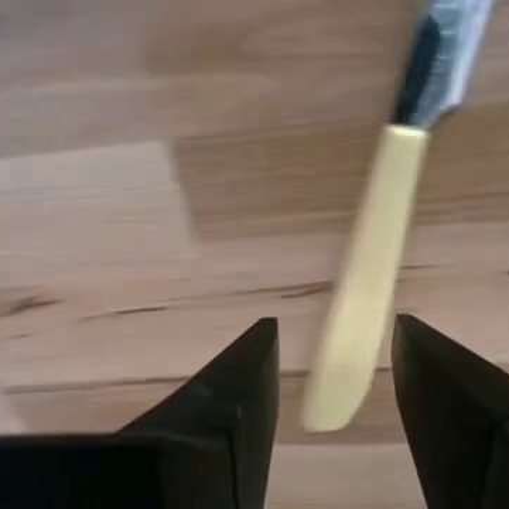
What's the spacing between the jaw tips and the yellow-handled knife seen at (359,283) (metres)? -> 0.030
